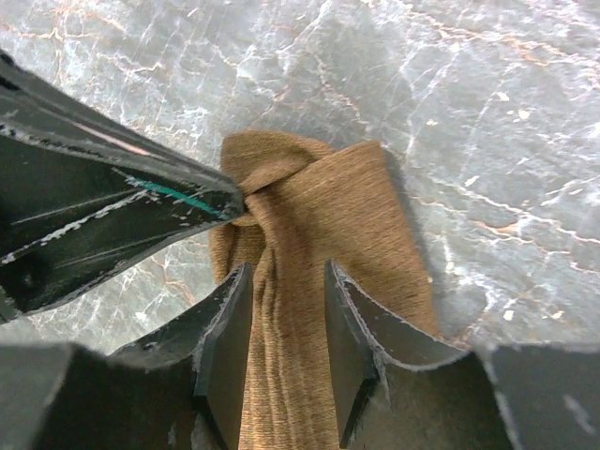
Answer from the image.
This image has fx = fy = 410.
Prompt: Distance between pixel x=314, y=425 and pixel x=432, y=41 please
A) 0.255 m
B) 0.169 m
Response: B)

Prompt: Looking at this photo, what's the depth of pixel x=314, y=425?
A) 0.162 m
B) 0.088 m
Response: A)

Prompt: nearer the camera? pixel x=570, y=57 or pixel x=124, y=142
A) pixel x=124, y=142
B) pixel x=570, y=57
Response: A)

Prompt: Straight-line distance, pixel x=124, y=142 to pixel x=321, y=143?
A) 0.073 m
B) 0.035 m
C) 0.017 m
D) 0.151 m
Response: A)

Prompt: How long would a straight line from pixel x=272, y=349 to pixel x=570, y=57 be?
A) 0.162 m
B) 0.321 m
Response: A)

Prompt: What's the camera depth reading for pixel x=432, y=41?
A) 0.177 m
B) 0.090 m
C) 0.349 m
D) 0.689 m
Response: A)

